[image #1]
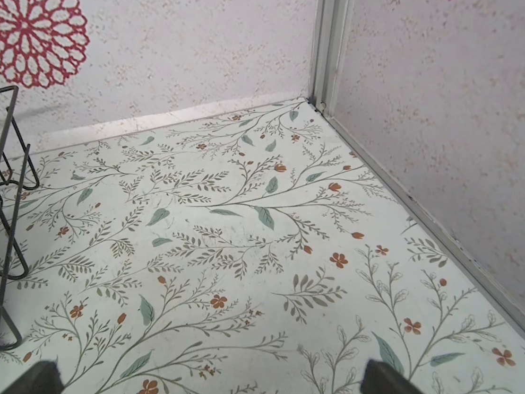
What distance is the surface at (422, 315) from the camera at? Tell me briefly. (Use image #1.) About 29.7 centimetres.
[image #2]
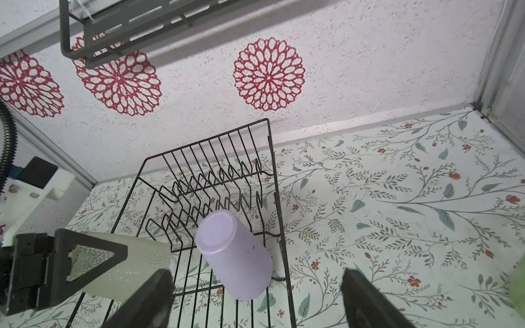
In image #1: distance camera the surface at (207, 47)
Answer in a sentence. That's 51.8 centimetres.
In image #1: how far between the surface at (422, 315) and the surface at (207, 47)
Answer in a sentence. They're about 45.5 centimetres apart.
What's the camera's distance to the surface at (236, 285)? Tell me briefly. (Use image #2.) 32.1 centimetres or so.
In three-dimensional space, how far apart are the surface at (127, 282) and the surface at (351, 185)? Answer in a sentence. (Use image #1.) It's about 28.5 centimetres.
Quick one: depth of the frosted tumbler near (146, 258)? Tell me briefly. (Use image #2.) Estimated at 31.5 centimetres.
